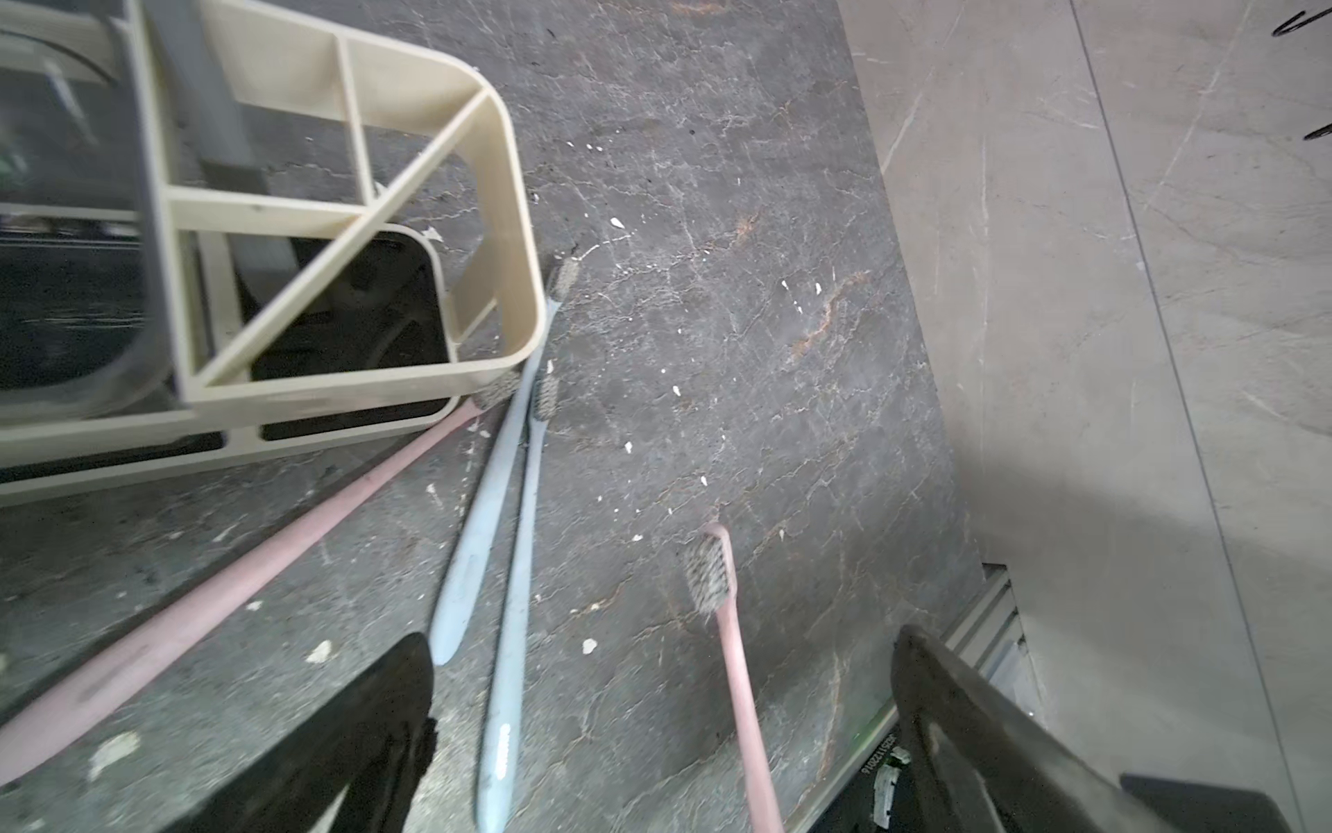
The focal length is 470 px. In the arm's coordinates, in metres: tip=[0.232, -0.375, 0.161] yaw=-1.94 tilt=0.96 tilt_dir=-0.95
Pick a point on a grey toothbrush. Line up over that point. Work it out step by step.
Grey toothbrush: at (460, 591)
Spot straight below the gripper: (469, 601)
Gap right in the picture ≈ -0.005 m
Gap up in the picture ≈ 0.004 m
Picture right, in the arm's axes = (cos(yaw), sin(yaw)) = (cos(-1.94), sin(-1.94)) = (-0.361, -0.933)
Picture up, in the arm's axes = (-sin(yaw), cos(yaw)) = (0.933, -0.361)
Move = gap right × picture right + gap up × picture up = -0.005 × (-0.361, -0.933) + 0.004 × (0.933, -0.361) = (0.006, 0.003) m
Target = tip + move = (0.232, -0.375) + (0.006, 0.003) = (0.238, -0.372) m
Length of the move = √(0.006² + 0.003²) = 0.007 m
Already lined up (within 0.02 m)? 0.007 < 0.02, so yes
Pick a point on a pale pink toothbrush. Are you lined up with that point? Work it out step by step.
Pale pink toothbrush: at (127, 666)
Spot straight below the gripper: (469, 601)
Gap right in the picture ≈ -0.099 m
Gap up in the picture ≈ -0.012 m
Picture right, in the arm's axes = (cos(yaw), sin(yaw)) = (cos(-1.94), sin(-1.94)) = (-0.361, -0.933)
Picture up, in the arm's axes = (-sin(yaw), cos(yaw)) = (0.933, -0.361)
Move = gap right × picture right + gap up × picture up = -0.099 × (-0.361, -0.933) + (-0.012) × (0.933, -0.361) = (0.025, 0.097) m
Target = tip + move = (0.232, -0.375) + (0.025, 0.097) = (0.257, -0.278) m
Length of the move = √(0.025² + 0.097²) = 0.100 m
Lined up (within 0.02 m)? 0.100 ≥ 0.02, so no
